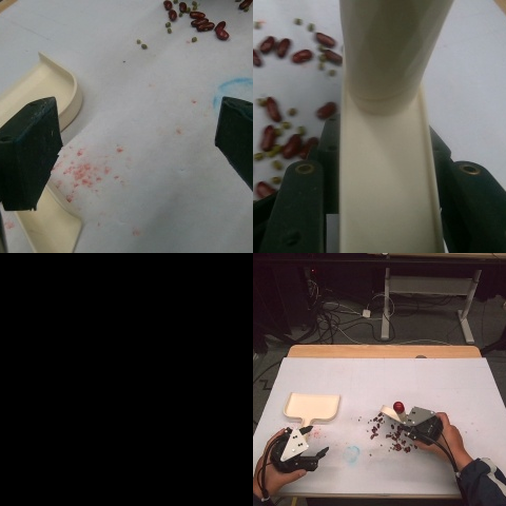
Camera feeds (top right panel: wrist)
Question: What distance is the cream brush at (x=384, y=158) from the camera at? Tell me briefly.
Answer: From the viewpoint of this photo, the cream brush at (x=384, y=158) is 7.8cm away.

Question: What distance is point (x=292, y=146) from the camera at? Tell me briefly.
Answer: From the viewpoint of this photo, point (x=292, y=146) is 12.5cm away.

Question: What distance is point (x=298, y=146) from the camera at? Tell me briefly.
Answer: From the viewpoint of this photo, point (x=298, y=146) is 12.7cm away.

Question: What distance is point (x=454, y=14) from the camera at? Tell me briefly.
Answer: From the viewpoint of this photo, point (x=454, y=14) is 27.3cm away.

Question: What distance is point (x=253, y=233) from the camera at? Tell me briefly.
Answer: From the viewpoint of this photo, point (x=253, y=233) is 6.0cm away.

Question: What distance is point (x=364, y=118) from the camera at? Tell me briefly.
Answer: From the viewpoint of this photo, point (x=364, y=118) is 8.6cm away.

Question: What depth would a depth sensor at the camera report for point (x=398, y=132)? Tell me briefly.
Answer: Point (x=398, y=132) appears at a camera distance of 8.4cm.

